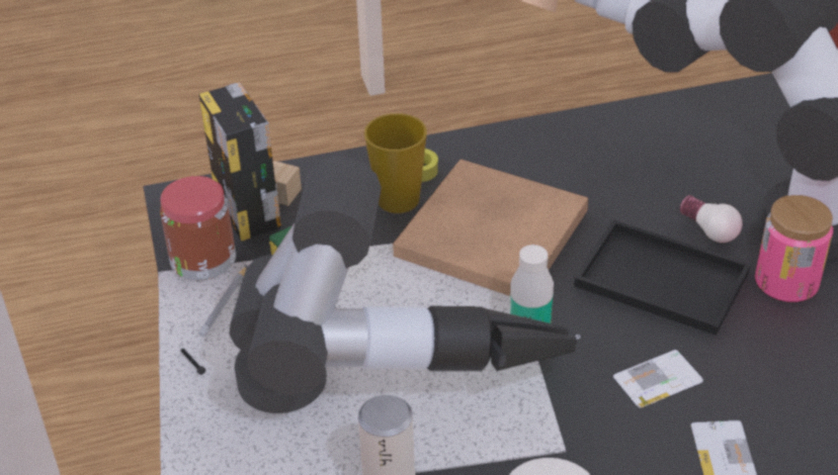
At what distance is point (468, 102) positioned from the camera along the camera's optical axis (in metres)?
3.323

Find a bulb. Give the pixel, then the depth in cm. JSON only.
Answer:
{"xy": [713, 219], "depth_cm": 160.5}

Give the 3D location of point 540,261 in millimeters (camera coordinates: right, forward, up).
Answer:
(130, 1400, -26)

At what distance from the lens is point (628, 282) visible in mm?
1577

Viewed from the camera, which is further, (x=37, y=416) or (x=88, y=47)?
(x=88, y=47)

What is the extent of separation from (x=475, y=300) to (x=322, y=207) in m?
0.371

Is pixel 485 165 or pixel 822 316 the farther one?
pixel 485 165

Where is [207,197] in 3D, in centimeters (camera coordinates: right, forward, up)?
(-25.1, 154.7, 4.7)

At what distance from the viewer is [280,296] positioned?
4.224ft

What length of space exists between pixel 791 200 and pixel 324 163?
57.1 centimetres

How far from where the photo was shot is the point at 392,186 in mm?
1652

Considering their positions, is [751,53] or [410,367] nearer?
[410,367]

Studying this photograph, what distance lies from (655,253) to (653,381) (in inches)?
8.31

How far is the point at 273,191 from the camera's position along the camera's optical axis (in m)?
1.628

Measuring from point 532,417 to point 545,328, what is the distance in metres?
0.109

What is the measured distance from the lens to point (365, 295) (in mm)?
1571

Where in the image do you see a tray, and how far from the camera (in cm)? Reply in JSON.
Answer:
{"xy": [663, 276], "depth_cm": 158.4}

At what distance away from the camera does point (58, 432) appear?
8.317 feet

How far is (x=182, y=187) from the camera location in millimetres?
1562
